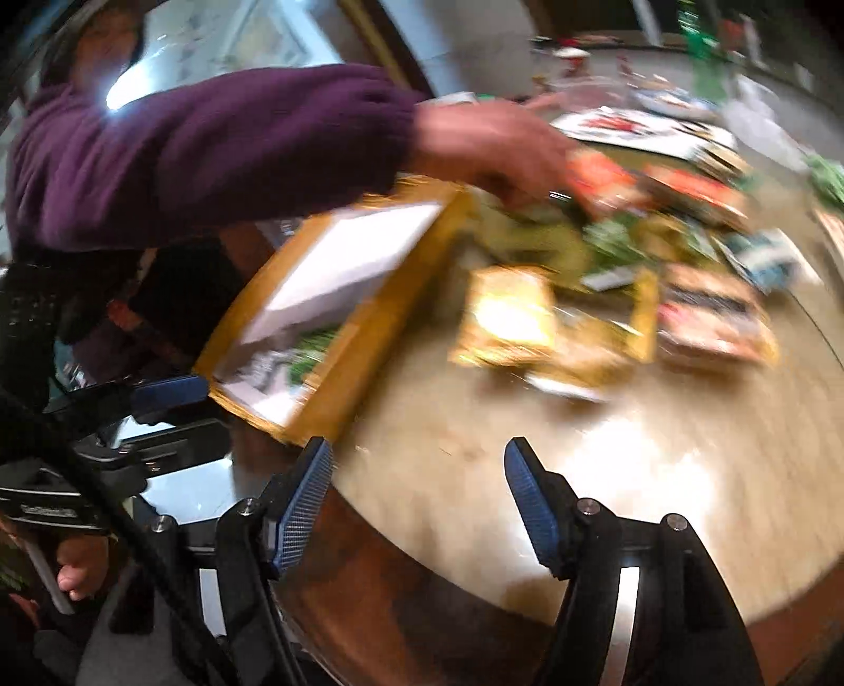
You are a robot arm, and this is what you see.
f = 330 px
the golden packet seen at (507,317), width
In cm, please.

5.4 centimetres

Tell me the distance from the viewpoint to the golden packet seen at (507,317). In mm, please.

174 millimetres

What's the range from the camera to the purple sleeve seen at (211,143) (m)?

0.128 metres

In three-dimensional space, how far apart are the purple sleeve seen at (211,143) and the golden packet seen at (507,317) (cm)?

20.0 centimetres

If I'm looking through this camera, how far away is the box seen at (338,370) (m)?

0.206 metres

